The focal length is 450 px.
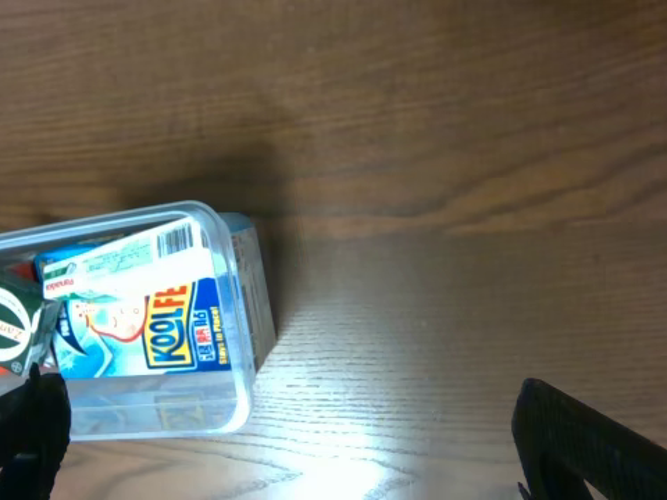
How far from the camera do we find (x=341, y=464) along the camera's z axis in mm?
347

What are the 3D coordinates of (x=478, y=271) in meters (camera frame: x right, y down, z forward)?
(0.097, 0.014, 0.314)

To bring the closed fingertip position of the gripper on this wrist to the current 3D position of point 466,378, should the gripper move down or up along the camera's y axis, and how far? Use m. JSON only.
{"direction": "down", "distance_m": 0.055}

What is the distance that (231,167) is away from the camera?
1.073ft

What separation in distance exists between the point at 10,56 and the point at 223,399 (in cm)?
32.3

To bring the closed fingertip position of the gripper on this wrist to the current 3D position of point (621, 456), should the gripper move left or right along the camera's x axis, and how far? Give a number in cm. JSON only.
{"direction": "right", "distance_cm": 5.2}

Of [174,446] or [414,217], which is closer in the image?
[414,217]

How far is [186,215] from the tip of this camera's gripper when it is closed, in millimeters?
168

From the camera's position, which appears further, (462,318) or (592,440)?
(462,318)

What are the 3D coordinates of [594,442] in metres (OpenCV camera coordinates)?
(0.041, 0.031, 0.076)

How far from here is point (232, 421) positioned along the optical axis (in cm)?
25.9

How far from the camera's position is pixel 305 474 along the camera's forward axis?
1.157 ft

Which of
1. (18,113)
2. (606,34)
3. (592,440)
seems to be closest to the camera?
(592,440)

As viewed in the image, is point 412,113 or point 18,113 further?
point 18,113

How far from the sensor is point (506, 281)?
0.312 metres

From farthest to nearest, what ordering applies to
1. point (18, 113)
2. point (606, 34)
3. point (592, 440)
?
point (18, 113) → point (606, 34) → point (592, 440)

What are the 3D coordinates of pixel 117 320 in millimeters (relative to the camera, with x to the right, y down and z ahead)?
(-161, 52, 321)

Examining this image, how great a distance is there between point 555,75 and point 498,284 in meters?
0.135

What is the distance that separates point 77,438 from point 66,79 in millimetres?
274

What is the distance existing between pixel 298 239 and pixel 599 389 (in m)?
0.225

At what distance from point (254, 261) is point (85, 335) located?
5.86 inches

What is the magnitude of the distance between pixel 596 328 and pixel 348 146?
7.95 inches

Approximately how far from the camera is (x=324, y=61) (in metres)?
0.308

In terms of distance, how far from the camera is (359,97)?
12.14 inches

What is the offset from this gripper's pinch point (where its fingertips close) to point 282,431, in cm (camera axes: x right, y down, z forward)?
(-3.1, 10.7, 25.6)

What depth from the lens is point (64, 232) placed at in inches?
9.98

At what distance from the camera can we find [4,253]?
0.310m
